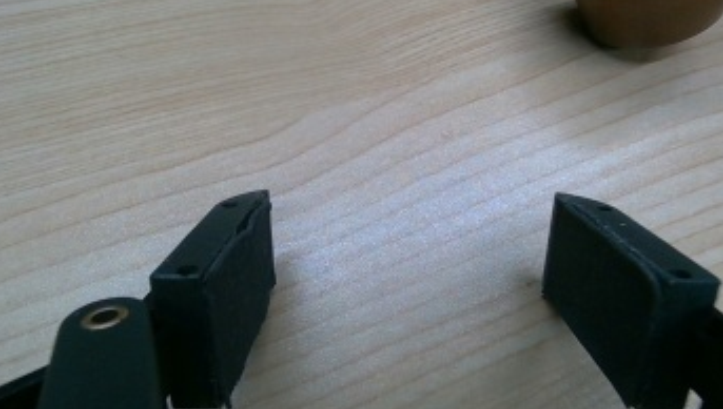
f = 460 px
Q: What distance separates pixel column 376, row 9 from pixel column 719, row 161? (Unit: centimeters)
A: They're about 11.4 centimeters apart.
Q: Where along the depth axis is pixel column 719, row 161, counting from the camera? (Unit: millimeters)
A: About 126 millimeters from the camera.
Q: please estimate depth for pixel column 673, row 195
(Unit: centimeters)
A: Around 12.0 centimeters.
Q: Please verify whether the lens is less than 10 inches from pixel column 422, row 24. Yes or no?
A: Yes
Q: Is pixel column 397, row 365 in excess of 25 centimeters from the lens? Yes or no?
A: No
